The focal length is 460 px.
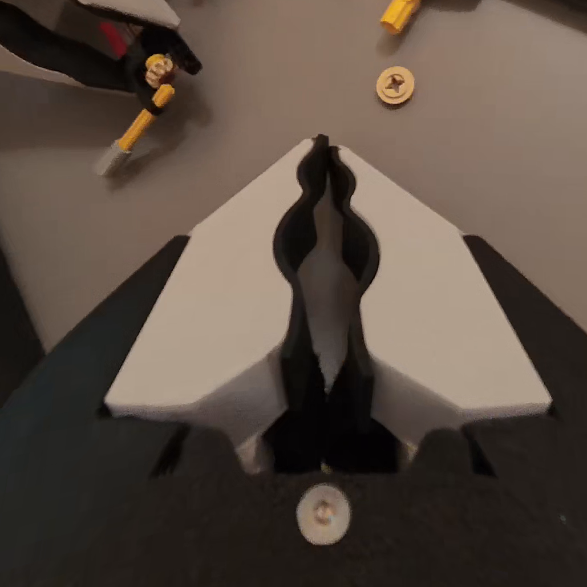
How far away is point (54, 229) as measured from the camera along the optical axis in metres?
0.200

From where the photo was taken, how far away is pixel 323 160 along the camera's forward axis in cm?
12.4

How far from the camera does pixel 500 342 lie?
7.4cm

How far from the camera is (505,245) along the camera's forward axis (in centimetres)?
13.7

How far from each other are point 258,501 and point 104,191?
165mm

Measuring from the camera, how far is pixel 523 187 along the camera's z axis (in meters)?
0.133

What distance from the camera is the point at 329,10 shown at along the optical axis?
0.148 meters

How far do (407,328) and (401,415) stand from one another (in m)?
0.013

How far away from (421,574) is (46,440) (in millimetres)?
49

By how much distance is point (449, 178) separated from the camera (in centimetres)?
14.0

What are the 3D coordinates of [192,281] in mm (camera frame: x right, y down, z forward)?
(-18, -3, 88)

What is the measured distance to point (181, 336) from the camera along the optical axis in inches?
3.12

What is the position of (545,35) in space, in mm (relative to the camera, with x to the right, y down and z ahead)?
(79, -80, 124)

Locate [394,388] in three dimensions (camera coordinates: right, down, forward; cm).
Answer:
(1.5, 1.3, 7.1)

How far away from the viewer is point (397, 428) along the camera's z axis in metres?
0.077
